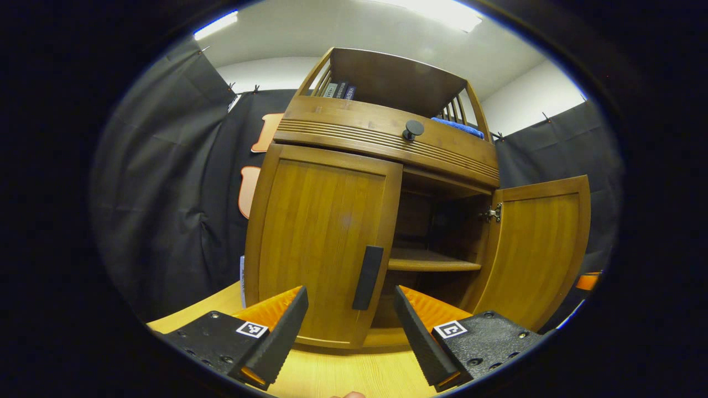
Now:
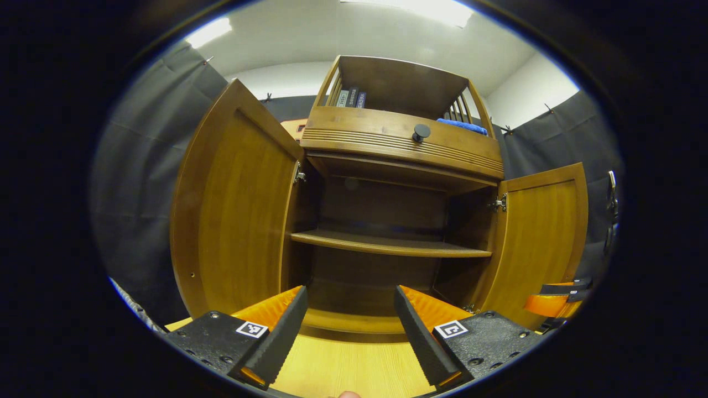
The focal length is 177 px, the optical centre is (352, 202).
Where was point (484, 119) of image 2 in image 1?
[481, 122]
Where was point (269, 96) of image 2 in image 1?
[256, 88]
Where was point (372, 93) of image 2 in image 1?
[362, 88]
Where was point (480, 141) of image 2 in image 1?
[476, 145]
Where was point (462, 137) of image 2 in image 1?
[457, 138]
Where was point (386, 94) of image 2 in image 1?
[377, 90]
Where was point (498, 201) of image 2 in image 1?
[491, 211]
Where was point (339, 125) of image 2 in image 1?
[320, 117]
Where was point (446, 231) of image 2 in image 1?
[430, 238]
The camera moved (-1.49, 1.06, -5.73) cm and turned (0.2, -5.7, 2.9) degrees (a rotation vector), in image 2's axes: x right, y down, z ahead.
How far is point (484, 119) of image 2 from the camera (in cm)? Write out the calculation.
In image 1: (481, 122)
Lens distortion: too large to triangulate
Depth ≈ 43.4 cm
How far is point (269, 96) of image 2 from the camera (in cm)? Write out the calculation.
In image 1: (256, 88)
Lens distortion: too large to triangulate
Depth ≈ 108.1 cm
